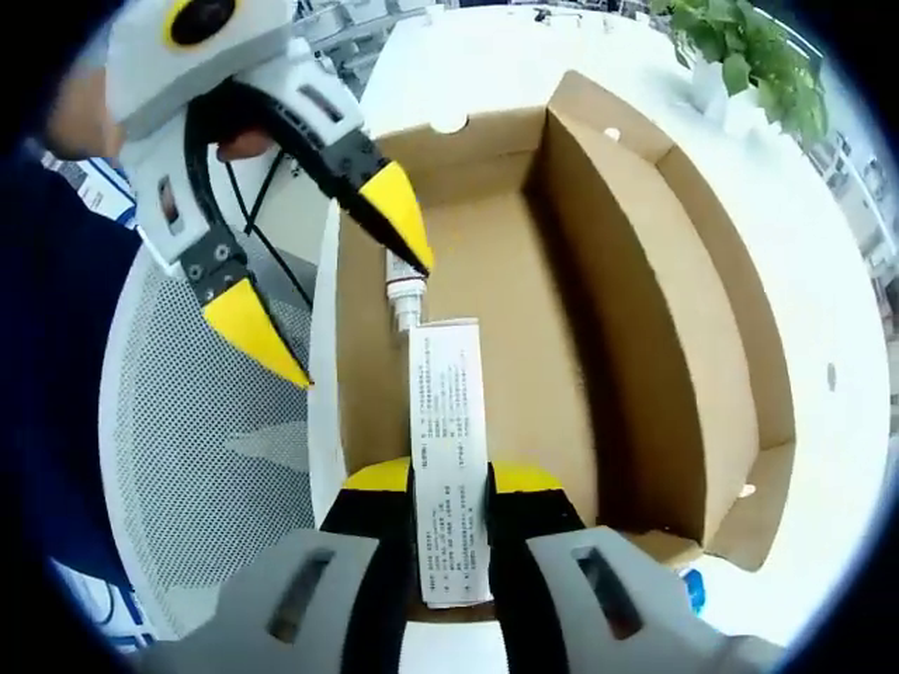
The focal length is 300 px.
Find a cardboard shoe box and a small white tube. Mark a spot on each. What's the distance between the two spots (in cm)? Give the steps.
Cardboard shoe box: pixel (597, 260), depth ≈ 16.9 cm
Small white tube: pixel (408, 287), depth ≈ 20.1 cm
Gap in the image plane ≈ 12.4 cm
Depth gap = 20.1 − 16.9 = 3.2 cm
Straight-line distance = √(gap in the image plane² + depth gap²) = √(12.4² + 3.2²) = 12.8 cm
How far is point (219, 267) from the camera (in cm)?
7.7
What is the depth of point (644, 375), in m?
0.134
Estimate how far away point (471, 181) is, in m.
0.231
